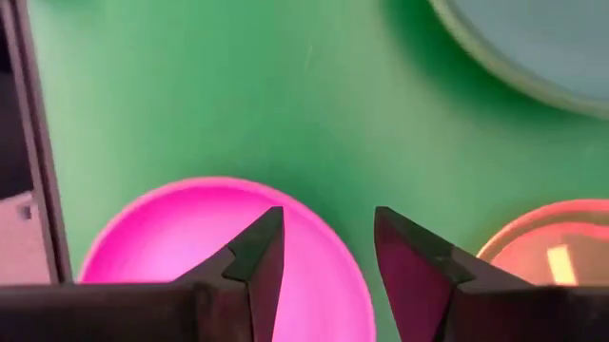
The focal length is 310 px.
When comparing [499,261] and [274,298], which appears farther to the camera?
[499,261]

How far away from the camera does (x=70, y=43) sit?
0.225 metres

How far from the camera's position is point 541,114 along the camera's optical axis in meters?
0.193

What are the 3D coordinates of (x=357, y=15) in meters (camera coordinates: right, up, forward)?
(0.035, 0.103, 0.203)

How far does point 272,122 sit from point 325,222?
3.07 inches

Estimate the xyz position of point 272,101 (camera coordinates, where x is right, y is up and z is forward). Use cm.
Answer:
(-2.1, 4.9, 21.1)

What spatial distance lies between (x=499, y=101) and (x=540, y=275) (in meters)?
0.115

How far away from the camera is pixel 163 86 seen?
0.219 meters

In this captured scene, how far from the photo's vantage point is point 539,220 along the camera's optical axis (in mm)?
196

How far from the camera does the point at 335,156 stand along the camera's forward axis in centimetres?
20.8

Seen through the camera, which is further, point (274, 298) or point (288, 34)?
point (288, 34)

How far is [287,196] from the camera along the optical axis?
0.211m

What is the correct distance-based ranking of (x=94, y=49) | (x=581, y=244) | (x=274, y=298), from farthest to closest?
(x=94, y=49), (x=581, y=244), (x=274, y=298)

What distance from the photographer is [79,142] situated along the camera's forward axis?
0.229 meters

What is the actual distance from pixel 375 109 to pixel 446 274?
0.154 m

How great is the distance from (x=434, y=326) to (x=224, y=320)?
0.051 metres

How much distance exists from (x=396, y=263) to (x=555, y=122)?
17.5 centimetres

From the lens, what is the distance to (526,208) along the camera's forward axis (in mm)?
196

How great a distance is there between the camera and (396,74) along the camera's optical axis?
0.661 feet

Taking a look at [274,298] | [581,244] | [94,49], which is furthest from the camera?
[94,49]

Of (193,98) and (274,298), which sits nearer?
(274,298)

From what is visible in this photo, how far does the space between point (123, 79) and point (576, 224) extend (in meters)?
0.321

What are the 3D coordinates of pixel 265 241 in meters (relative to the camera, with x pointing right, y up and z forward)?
(-0.009, -0.017, 0.075)
